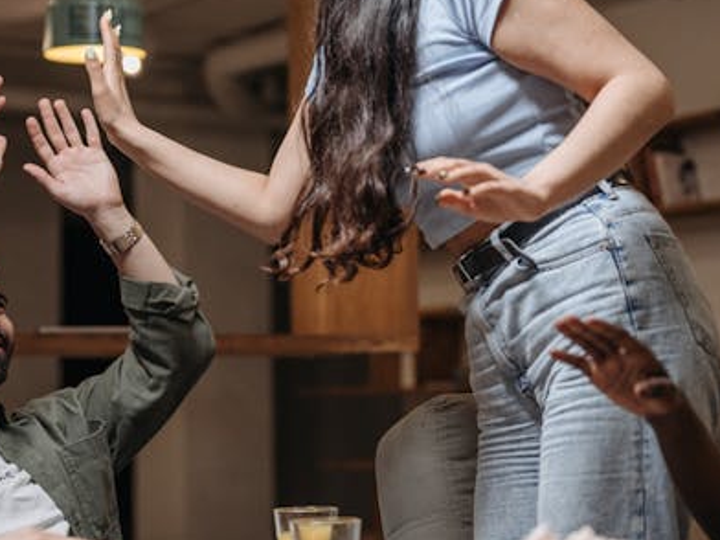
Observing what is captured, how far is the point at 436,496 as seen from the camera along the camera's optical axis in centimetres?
265

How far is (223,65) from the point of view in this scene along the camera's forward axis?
31.4 ft

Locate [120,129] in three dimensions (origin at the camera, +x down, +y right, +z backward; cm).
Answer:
(-20, -35, -254)

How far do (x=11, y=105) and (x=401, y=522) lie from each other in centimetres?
749

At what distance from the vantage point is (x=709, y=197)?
7275 millimetres

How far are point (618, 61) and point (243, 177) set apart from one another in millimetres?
622

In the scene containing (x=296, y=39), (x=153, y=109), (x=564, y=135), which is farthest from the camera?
(x=153, y=109)

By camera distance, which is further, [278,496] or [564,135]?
[278,496]

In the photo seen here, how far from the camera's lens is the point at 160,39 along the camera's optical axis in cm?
939

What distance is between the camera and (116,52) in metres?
2.64

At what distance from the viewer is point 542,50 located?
2.02 m

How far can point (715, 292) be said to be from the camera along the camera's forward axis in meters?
7.31

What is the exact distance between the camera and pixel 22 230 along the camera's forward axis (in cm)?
1052

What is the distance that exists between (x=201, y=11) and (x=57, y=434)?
239 inches

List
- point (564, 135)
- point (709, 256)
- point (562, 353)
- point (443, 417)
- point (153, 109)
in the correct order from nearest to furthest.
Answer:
1. point (562, 353)
2. point (564, 135)
3. point (443, 417)
4. point (709, 256)
5. point (153, 109)

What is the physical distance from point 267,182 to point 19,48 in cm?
734

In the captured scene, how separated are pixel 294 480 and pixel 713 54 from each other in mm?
4667

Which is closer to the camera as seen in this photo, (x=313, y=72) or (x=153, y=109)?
(x=313, y=72)

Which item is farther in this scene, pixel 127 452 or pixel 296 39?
pixel 296 39

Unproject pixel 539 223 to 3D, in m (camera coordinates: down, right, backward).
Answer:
(-0.05, 0.21, -2.05)

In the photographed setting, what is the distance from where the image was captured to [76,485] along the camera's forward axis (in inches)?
115

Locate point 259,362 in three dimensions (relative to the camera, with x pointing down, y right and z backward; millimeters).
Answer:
(577, -623, -10961)

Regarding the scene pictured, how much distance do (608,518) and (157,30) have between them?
24.7 ft
